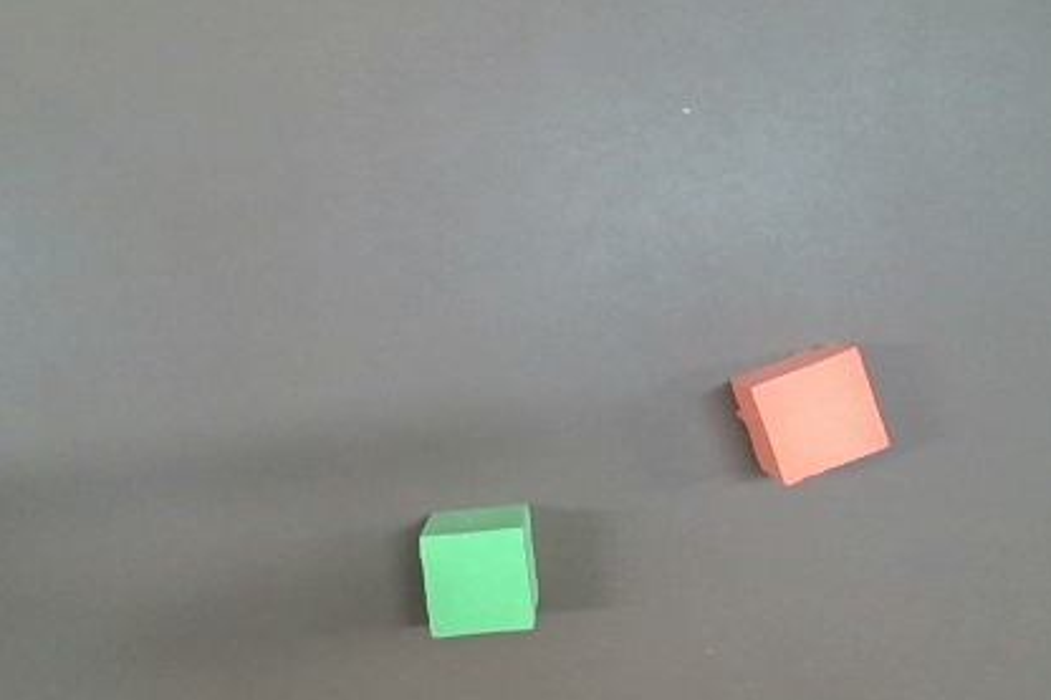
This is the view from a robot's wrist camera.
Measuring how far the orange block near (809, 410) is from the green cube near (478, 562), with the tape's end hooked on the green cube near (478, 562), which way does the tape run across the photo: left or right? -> right
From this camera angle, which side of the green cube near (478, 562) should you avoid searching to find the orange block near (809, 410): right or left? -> left
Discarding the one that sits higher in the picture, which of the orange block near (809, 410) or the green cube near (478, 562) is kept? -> the green cube
